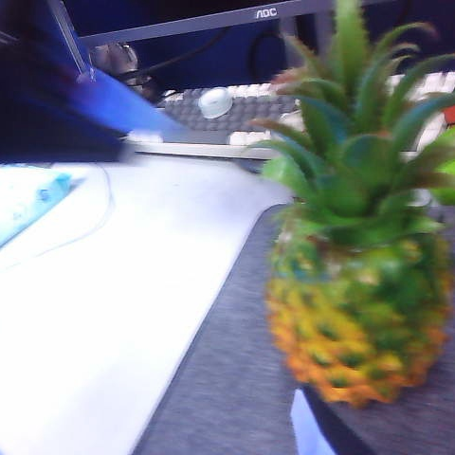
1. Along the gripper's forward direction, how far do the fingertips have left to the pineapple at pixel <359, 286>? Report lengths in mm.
About 102 mm, forward only.
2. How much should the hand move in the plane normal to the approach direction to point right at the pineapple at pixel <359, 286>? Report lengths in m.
Move the gripper 0.098 m right and 0.052 m down.
